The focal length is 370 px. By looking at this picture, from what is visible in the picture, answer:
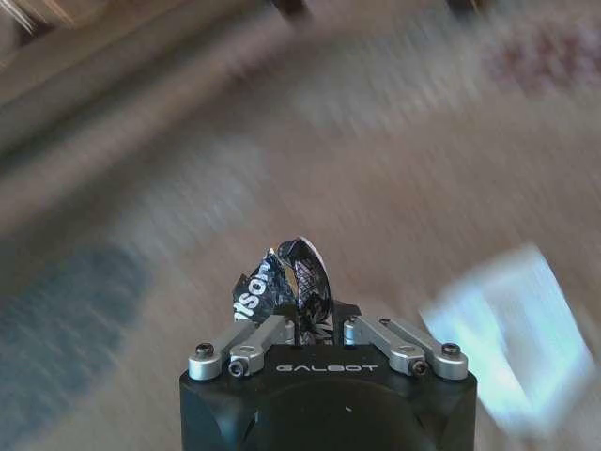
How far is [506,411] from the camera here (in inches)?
10.33

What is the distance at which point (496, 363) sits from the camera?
0.27 metres

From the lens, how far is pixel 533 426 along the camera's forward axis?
257 mm

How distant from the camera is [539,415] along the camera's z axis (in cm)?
25.6

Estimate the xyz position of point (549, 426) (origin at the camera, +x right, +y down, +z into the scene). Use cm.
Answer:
(17.7, 13.8, 25.5)

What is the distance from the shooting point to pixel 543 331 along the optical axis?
0.27 meters

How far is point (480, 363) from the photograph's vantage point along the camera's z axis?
27.2 centimetres

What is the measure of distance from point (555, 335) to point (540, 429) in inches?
2.62

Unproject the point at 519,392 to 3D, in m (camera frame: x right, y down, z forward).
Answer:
(0.158, 0.116, 0.259)

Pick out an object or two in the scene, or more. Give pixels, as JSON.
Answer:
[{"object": "trash", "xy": [281, 287]}]

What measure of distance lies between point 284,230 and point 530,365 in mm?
313

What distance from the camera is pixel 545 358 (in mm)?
264

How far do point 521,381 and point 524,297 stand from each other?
2.52 inches

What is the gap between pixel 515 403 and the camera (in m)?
0.26
